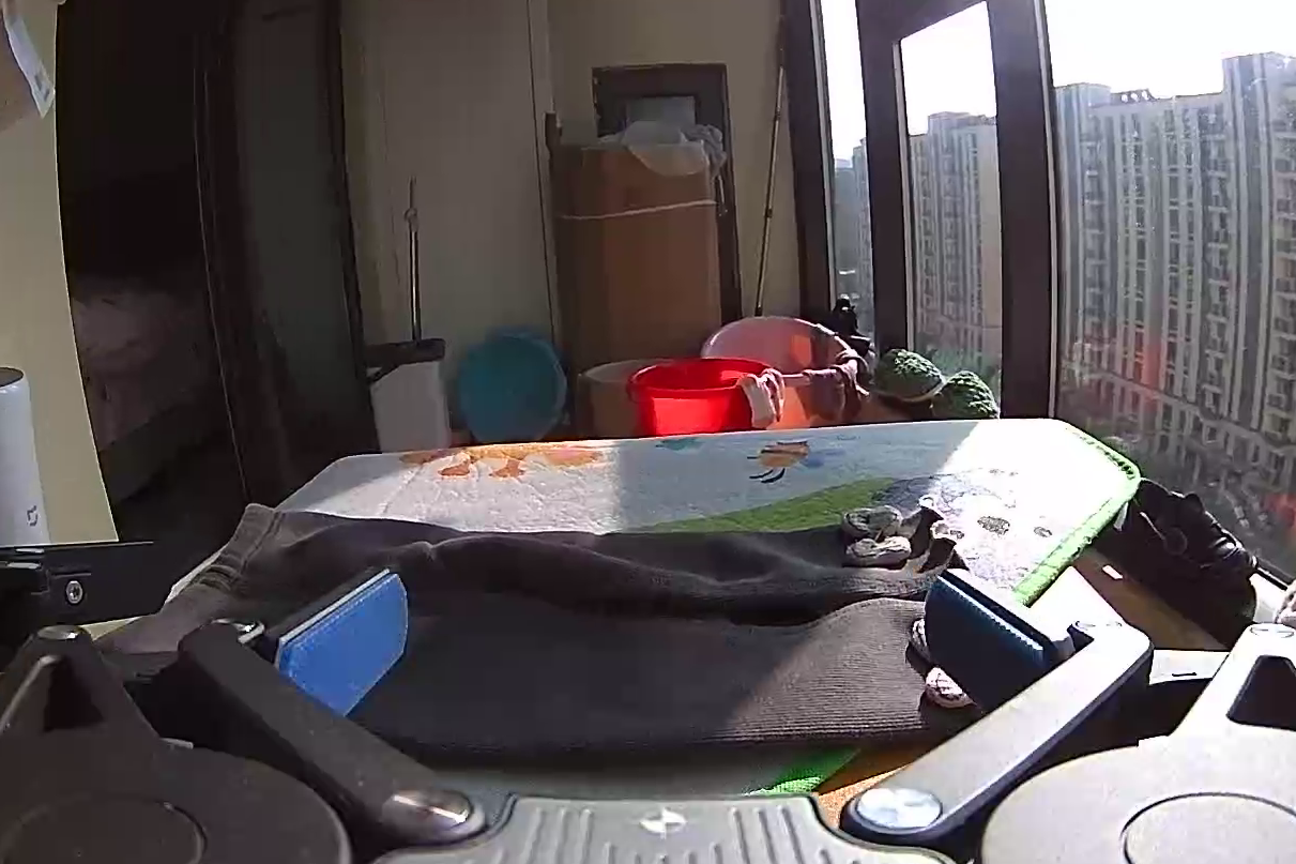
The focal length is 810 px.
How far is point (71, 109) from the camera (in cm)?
142.9
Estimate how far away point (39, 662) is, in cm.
6.6
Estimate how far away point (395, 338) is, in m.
2.436
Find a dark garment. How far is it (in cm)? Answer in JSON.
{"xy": [551, 646], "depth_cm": 34.5}
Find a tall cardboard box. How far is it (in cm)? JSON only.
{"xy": [635, 215], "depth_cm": 220.4}
